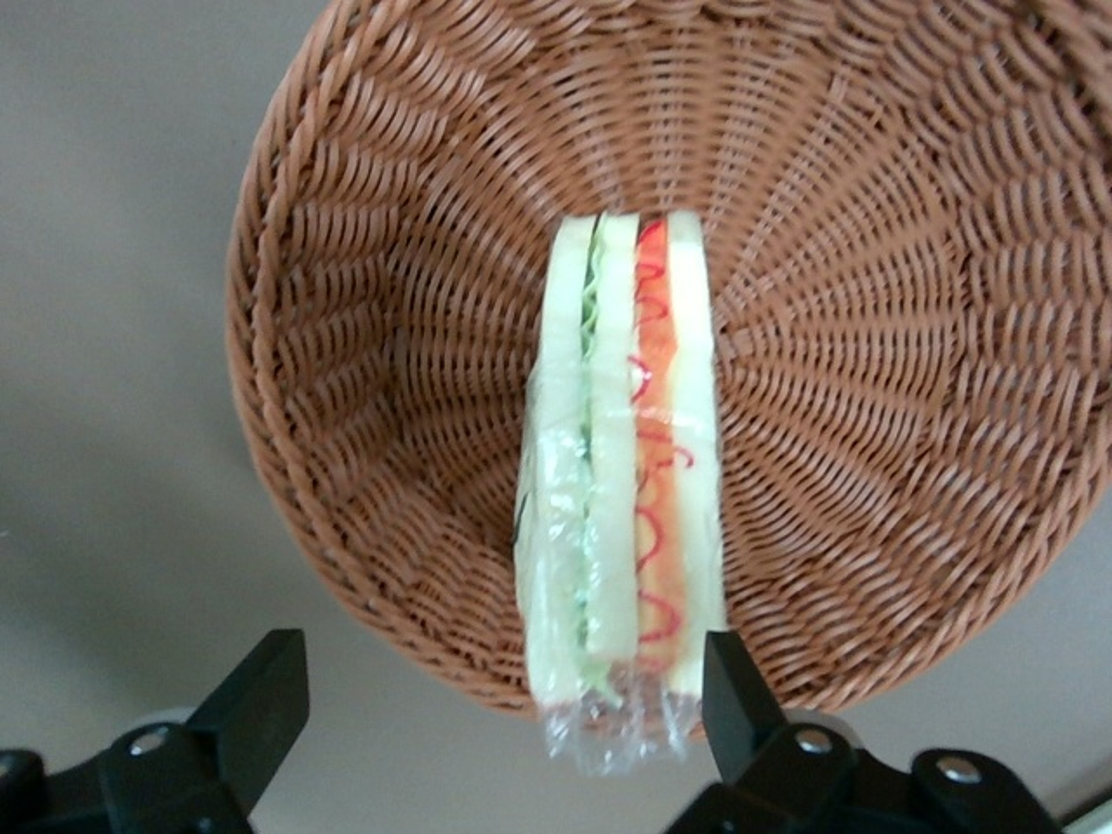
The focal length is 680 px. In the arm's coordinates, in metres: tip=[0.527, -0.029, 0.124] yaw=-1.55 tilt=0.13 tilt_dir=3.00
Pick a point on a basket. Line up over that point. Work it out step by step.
Basket: pixel (893, 169)
Where the gripper would land: (515, 607)
Error right in the picture ~ 0.128 m
Error up in the picture ~ 0.115 m
Picture right, in the arm's axes = (cos(yaw), sin(yaw)) = (cos(-1.55), sin(-1.55)) = (0.021, -1.000)
Picture up, in the arm's axes = (-sin(yaw), cos(yaw)) = (1.000, 0.021)
Move = error right * picture right + error up * picture up = 0.128 * (0.021, -1.000) + 0.115 * (1.000, 0.021) = (0.118, -0.126) m
Target = tip + move = (0.527, -0.029) + (0.118, -0.126) = (0.645, -0.155) m
Length of the move = sqrt(0.118**2 + (-0.126)**2) = 0.173 m
Lined up before moving (within 0.02 m)? 0.173 >= 0.02, so no
